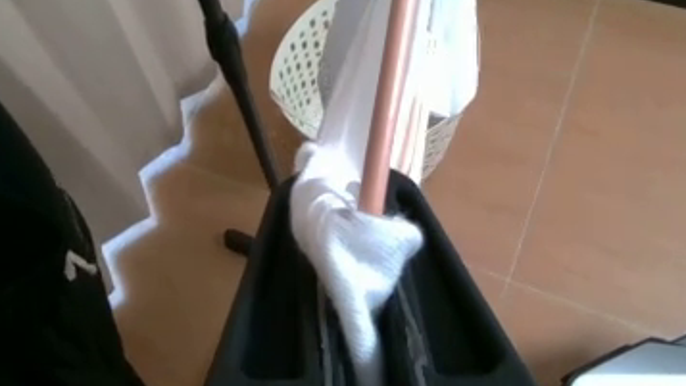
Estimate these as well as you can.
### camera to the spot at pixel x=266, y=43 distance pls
Somewhere near 151.9 centimeters.

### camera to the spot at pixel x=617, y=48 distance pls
Somewhere near 143.2 centimeters.

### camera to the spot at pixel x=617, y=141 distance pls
Somewhere near 134.5 centimeters.

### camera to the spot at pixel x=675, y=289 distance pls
Somewhere near 121.1 centimeters.

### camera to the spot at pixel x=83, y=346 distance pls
Somewhere near 38.1 centimeters.

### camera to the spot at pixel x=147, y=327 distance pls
Somewhere near 126.6 centimeters.

